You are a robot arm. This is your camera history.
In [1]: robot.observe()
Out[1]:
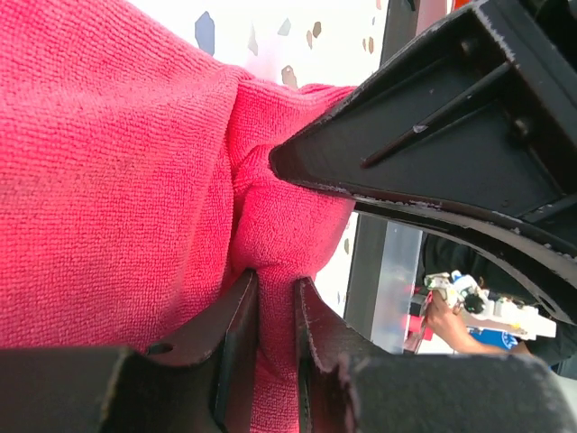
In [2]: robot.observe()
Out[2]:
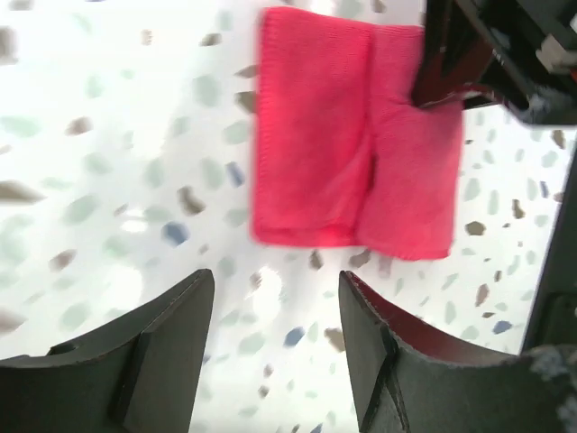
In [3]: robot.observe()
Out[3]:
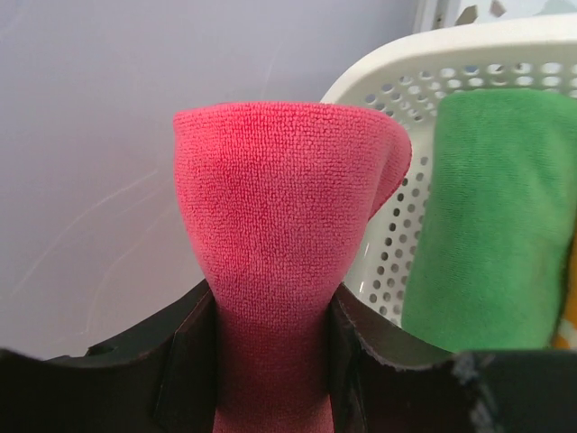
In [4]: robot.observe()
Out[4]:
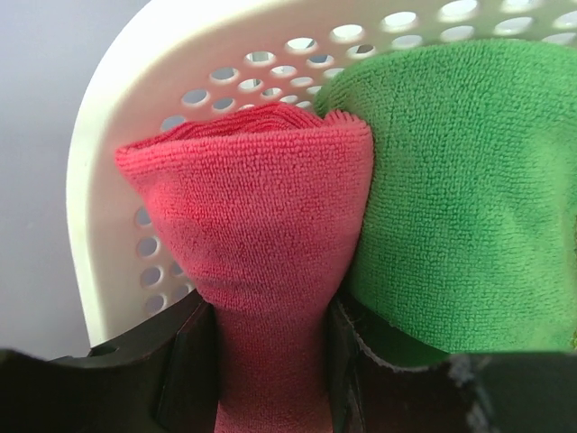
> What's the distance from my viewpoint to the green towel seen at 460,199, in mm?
I'd say 87 mm.
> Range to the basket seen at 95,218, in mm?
I'd estimate 108 mm.
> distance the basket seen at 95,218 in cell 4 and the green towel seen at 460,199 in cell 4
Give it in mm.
Roughly 105 mm in a straight line.
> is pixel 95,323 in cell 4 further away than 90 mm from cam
Yes.
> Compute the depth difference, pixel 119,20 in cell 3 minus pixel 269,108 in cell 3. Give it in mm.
Around 54 mm deeper.
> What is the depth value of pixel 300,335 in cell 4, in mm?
I'd say 103 mm.
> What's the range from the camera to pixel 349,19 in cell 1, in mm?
Close to 250 mm.
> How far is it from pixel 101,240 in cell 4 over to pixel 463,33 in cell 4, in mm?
Just about 118 mm.
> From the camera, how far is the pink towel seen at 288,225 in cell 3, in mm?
About 88 mm from the camera.
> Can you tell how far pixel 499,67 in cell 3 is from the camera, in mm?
Approximately 172 mm.
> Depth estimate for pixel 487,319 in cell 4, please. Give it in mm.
About 93 mm from the camera.
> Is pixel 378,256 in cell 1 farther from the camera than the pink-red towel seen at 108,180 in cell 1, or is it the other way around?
Pixel 378,256 in cell 1 is deeper.
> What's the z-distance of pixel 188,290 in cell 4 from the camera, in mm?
Roughly 145 mm from the viewpoint.
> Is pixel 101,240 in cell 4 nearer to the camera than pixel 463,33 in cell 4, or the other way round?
Pixel 463,33 in cell 4, it seems.
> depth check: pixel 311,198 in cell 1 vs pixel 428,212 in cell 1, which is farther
Pixel 311,198 in cell 1.
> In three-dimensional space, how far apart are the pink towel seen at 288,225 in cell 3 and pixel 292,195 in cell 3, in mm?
Roughly 8 mm in a straight line.
